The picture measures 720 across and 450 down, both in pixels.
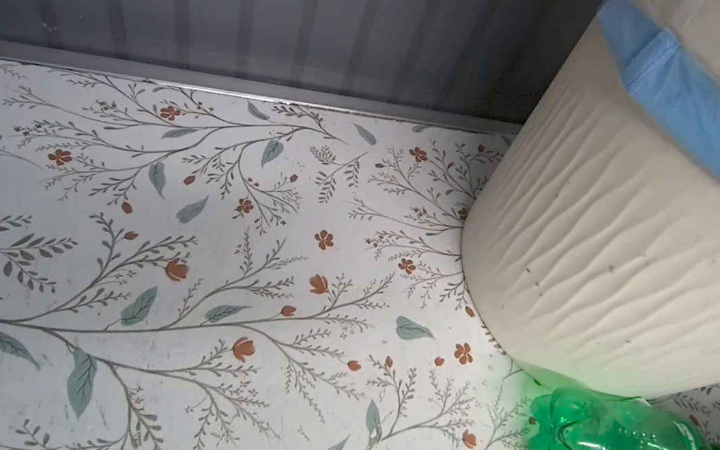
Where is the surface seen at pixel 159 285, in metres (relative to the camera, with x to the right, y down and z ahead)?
(-0.142, 0.040, 0.326)

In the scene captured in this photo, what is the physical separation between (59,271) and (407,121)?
34.0 centimetres

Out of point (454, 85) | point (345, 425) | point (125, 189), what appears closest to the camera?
point (345, 425)

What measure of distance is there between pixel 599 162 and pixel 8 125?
418mm

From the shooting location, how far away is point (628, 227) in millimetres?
248

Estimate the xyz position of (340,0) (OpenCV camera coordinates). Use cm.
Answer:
(-1.8, -19.3, 42.6)

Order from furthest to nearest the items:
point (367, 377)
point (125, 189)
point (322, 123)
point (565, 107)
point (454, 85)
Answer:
point (454, 85) > point (322, 123) > point (125, 189) > point (367, 377) > point (565, 107)

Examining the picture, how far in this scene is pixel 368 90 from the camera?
1.691ft

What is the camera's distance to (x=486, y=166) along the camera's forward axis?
0.489 meters

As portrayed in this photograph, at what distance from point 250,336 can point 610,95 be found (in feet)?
0.867

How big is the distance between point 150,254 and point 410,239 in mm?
212

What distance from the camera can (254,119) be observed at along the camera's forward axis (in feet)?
1.411

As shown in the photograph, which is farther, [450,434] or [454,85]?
[454,85]

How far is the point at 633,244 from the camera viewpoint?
25.0cm

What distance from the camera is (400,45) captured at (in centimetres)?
47.3

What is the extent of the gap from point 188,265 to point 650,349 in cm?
31.3

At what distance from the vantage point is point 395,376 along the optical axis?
34.1cm

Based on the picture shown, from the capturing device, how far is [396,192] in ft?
1.424

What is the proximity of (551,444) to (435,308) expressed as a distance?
0.122 meters

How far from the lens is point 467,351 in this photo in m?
0.370

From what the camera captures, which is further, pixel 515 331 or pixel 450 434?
pixel 515 331

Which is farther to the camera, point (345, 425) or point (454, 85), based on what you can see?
point (454, 85)

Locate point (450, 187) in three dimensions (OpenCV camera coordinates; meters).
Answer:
(0.090, -0.034, 0.459)
